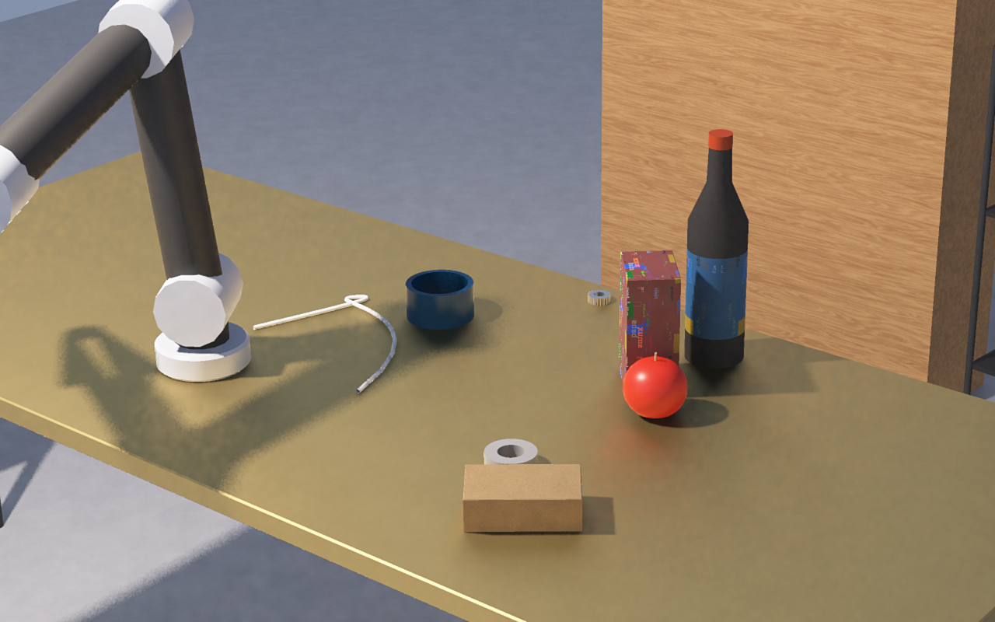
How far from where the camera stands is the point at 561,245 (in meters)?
5.40

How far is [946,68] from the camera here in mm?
4095

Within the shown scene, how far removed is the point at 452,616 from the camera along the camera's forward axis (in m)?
3.77

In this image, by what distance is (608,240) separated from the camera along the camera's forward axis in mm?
4810

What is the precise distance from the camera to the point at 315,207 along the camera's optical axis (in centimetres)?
314.9

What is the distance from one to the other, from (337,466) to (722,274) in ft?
1.78

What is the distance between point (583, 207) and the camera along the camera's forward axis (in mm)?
5649

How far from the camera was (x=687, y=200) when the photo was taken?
15.162 feet

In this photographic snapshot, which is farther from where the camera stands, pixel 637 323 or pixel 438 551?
pixel 637 323

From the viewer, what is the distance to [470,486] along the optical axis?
2.25 metres

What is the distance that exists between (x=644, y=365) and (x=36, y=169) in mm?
742

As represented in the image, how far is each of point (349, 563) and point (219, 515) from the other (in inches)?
76.41

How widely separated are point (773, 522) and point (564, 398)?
0.38m

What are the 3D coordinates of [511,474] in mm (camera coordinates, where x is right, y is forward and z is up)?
(15, 2278, -181)

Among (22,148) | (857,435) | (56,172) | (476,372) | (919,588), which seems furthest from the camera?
(56,172)

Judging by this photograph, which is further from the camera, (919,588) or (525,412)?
(525,412)

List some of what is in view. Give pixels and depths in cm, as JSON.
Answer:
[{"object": "gear", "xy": [598, 297], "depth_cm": 279.7}, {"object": "box", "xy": [648, 307], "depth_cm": 248.5}]

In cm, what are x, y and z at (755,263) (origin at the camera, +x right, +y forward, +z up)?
(56.9, 455.8, 10.4)
